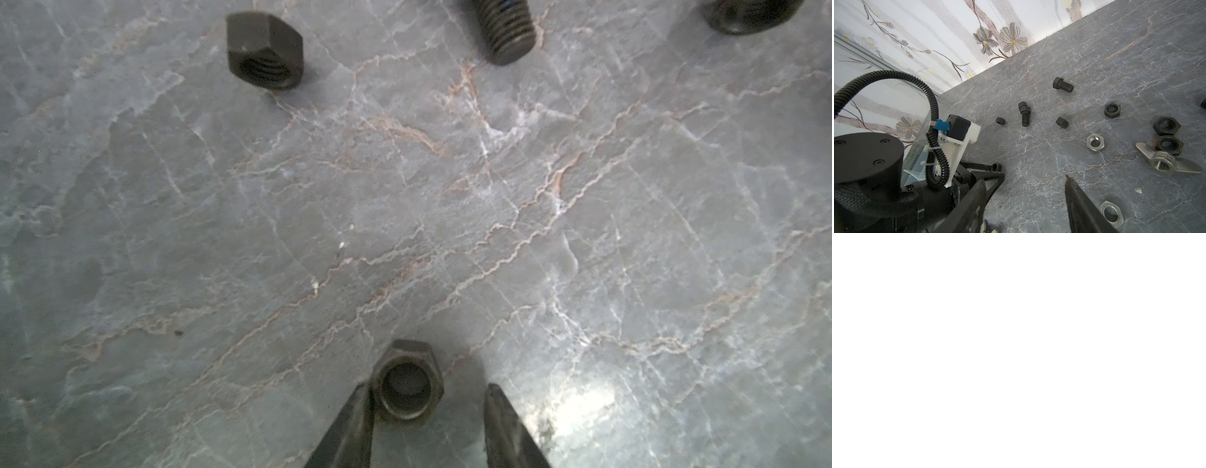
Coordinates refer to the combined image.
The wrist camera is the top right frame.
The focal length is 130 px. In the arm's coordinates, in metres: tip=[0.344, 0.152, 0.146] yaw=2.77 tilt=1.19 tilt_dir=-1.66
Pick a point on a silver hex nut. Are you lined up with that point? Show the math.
Silver hex nut: pixel (1095, 142)
Spot straight below the gripper: (1077, 200)
Offset right in the image ≈ 0.046 m
Offset up in the image ≈ 0.070 m
Image right, in the arm's axes = (cos(yaw), sin(yaw)) = (cos(2.77), sin(2.77)) = (-0.932, 0.363)
Image up, in the arm's axes = (-sin(yaw), cos(yaw)) = (-0.363, -0.932)
Move = offset right · image right + offset up · image up = 0.046 · (-0.932, 0.363) + 0.070 · (-0.363, -0.932) = (-0.068, -0.049) m
Target = tip + move = (0.344, 0.152) + (-0.068, -0.049) = (0.276, 0.103) m
Length of the move = √((-0.068)² + (-0.049)²) = 0.084 m
Lined up (within 0.02 m)? 0.084 ≥ 0.02, so no
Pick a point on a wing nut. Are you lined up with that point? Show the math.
Wing nut: pixel (1166, 161)
Spot straight below the gripper: (1077, 200)
Offset right in the image ≈ 0.107 m
Offset up in the image ≈ 0.028 m
Image right, in the arm's axes = (cos(yaw), sin(yaw)) = (cos(2.77), sin(2.77)) = (-0.932, 0.363)
Image up, in the arm's axes = (-sin(yaw), cos(yaw)) = (-0.363, -0.932)
Move = offset right · image right + offset up · image up = 0.107 · (-0.932, 0.363) + 0.028 · (-0.363, -0.932) = (-0.110, 0.013) m
Target = tip + move = (0.344, 0.152) + (-0.110, 0.013) = (0.234, 0.165) m
Length of the move = √((-0.110)² + 0.013²) = 0.111 m
Lined up (within 0.02 m)? 0.111 ≥ 0.02, so no
